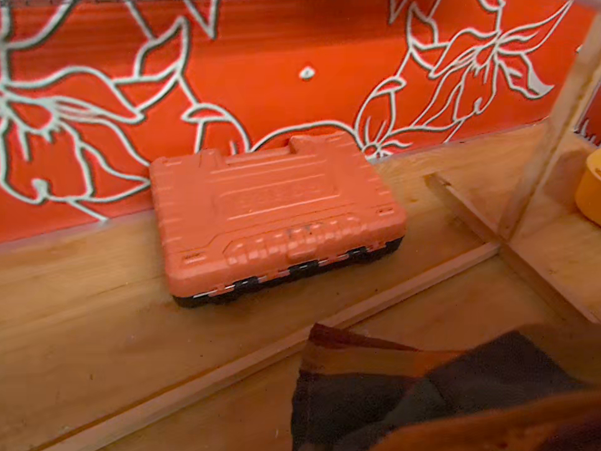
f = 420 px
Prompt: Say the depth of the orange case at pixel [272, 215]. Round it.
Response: 46 centimetres

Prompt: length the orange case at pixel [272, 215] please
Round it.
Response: 26 centimetres

